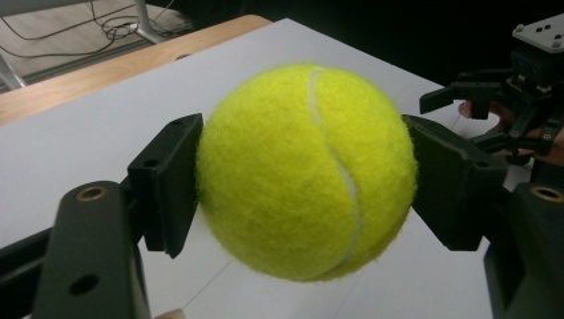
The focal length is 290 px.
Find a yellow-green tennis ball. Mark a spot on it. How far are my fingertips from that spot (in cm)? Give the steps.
Where the fingertips would meet: pixel (294, 146), depth ≈ 10.8 cm
Yellow-green tennis ball: pixel (306, 165), depth ≈ 7.4 cm
Forward = object depth − fingertip depth = 7.4 − 10.8 = -3.4 cm
Right of the fingertips ≈ 0.2 cm
Down from the fingertips ≈ 0.6 cm
Straight-line distance = √(forward² + right² + down²) = √((-3.4)² + 0.2² + 0.6²) = 3.5 cm
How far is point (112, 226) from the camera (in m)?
0.06
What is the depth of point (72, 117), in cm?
33.9
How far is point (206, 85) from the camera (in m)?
0.42
